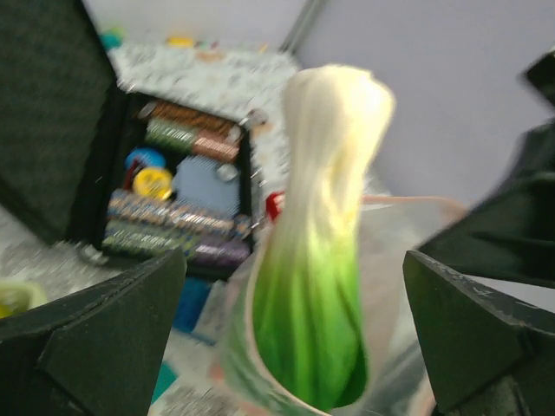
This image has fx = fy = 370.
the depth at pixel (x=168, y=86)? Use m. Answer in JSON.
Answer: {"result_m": 0.683}
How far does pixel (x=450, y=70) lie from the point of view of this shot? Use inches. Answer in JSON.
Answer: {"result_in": 26.9}
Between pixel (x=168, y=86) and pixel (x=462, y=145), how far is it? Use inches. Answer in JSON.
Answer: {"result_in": 22.1}
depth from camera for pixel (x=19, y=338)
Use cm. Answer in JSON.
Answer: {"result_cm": 6.5}
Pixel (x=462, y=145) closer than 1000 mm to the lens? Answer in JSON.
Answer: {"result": true}
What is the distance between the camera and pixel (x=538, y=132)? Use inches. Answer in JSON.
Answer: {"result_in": 8.9}
